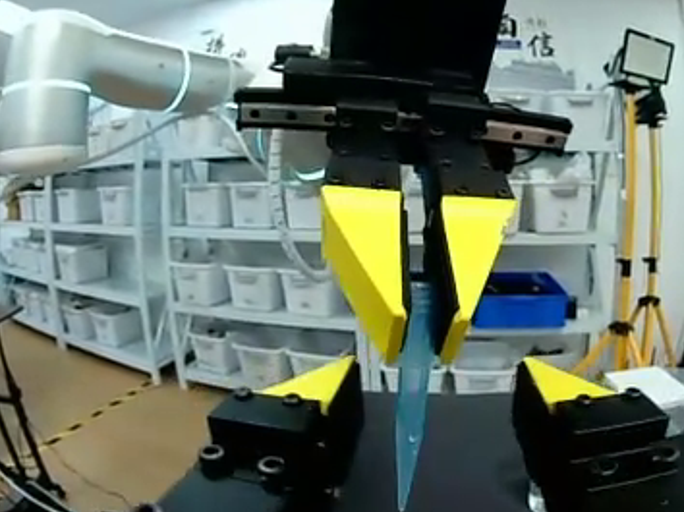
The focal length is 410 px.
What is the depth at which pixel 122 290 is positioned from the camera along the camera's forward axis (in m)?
2.499

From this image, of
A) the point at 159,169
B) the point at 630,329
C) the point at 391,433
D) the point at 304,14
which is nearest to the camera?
the point at 391,433

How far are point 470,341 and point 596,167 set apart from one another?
114.7 centimetres

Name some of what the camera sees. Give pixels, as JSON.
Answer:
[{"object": "test tube", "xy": [408, 404]}]

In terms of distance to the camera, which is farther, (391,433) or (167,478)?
(167,478)

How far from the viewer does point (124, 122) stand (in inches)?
89.35

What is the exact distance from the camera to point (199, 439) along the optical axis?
1.768 m

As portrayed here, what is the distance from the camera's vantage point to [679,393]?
0.402 meters

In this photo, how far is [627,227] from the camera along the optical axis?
1411mm

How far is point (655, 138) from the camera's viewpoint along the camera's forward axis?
149.8 centimetres

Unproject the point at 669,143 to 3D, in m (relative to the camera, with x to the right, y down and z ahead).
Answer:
(1.923, -0.649, 1.786)

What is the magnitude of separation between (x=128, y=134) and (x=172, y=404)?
63.51 inches

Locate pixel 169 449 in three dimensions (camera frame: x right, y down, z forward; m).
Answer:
(-0.867, 0.909, 1.664)

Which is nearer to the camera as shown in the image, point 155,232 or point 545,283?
point 545,283

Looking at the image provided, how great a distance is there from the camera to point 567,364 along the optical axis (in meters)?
1.820

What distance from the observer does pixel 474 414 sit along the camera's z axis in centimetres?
60.3

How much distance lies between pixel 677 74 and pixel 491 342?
204.9 centimetres

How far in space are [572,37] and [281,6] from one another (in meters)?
1.932
